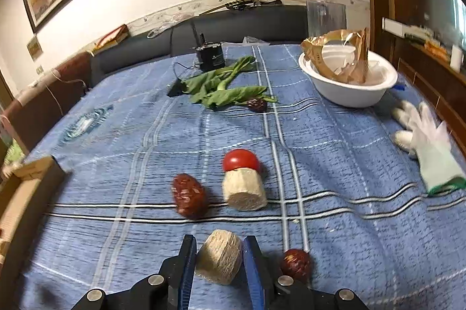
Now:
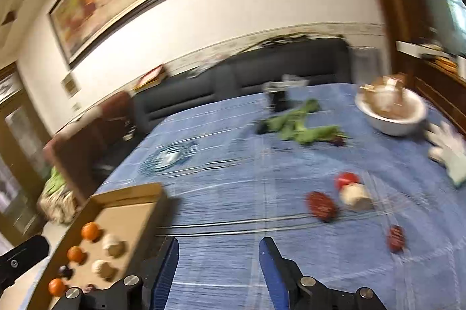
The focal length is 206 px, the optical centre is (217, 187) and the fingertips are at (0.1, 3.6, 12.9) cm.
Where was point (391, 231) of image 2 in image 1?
[289, 252]
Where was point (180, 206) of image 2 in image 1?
[69, 182]
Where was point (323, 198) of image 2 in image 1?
[187, 185]
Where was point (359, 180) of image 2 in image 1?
[257, 162]
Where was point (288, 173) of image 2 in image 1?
[172, 145]
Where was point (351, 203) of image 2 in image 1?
[226, 197]
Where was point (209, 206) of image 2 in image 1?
[88, 183]
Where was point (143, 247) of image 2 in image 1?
[26, 226]
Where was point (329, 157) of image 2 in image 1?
[236, 126]
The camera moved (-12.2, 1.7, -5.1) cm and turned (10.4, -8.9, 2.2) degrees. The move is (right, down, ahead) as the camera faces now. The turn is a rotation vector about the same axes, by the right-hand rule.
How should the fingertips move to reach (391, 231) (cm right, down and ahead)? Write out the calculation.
Match in image 1: (289, 252)
Lens distortion: too large to triangulate
Depth by eye ≈ 16.2 cm
Right of the camera ≈ 19.2 cm
Down from the camera ≈ 4.8 cm
From the fingertips = (right, down, depth) - fingertips = (19.2, 4.8, 16.2) - (0.1, 3.6, 12.9) = (19.1, 1.2, 3.3) cm
Between the fingers? no
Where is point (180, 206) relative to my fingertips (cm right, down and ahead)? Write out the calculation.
Match in image 1: (69, 182)
Lens distortion: too large to triangulate
Depth by eye ≈ 32.9 cm
Right of the camera = (x - centre x) · depth / focal length = (180 - 217) · 32.9 / 206 = -5.9 cm
Down from the camera = (y - centre y) · depth / focal length = (206 - 187) · 32.9 / 206 = 3.0 cm
From the fingertips = (right, down, depth) - fingertips = (-5.9, 3.0, 32.9) - (0.1, 3.6, 12.9) = (-6.0, -0.6, 20.0) cm
Between the fingers? no
